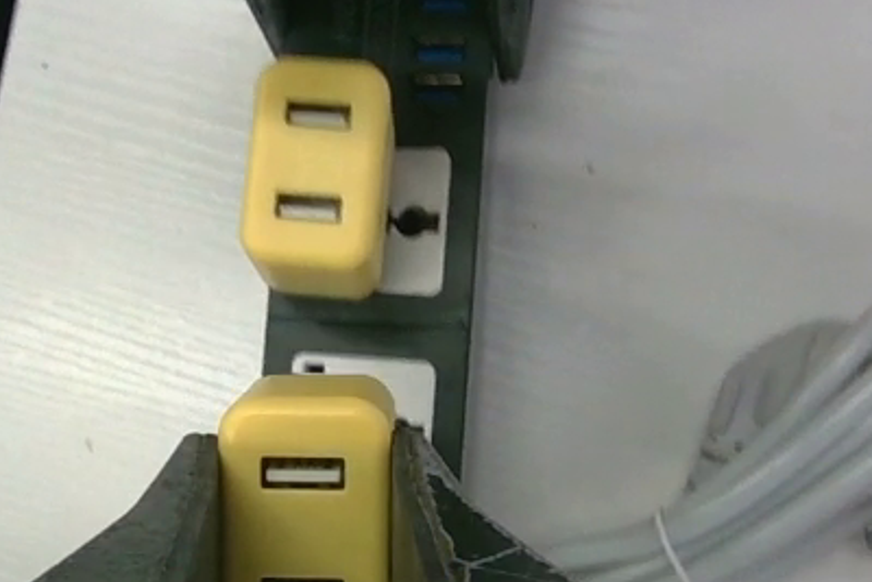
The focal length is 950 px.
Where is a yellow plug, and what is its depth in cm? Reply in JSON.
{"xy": [319, 160], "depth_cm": 18.0}
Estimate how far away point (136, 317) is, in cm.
27.6
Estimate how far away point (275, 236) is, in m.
0.181
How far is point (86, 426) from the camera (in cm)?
28.1
